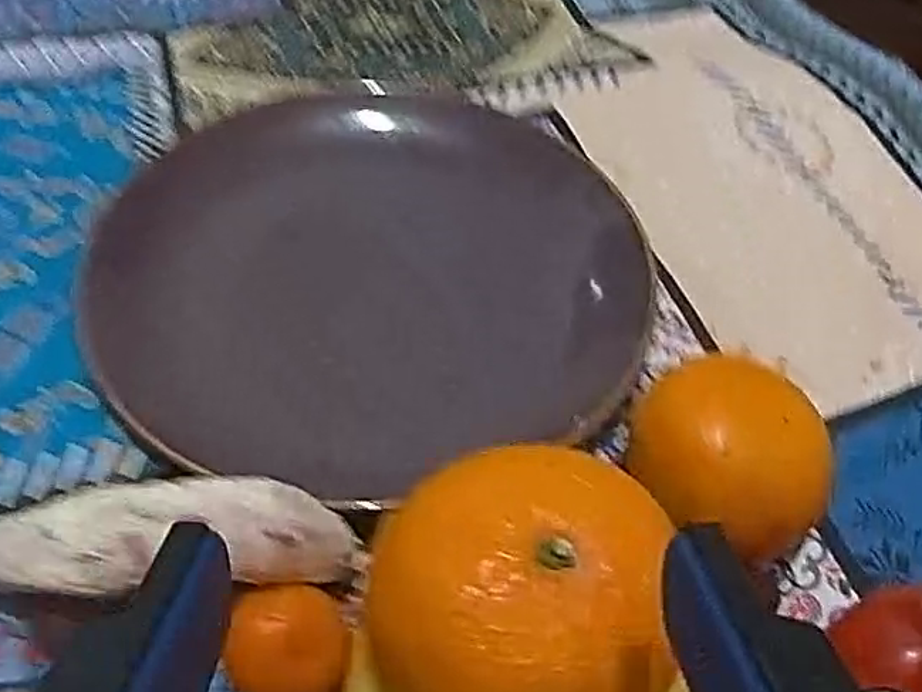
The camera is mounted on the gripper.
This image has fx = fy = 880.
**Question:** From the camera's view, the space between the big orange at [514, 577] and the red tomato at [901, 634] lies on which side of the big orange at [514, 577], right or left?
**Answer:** right

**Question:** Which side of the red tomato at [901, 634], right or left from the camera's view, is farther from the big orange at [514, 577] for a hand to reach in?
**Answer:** right

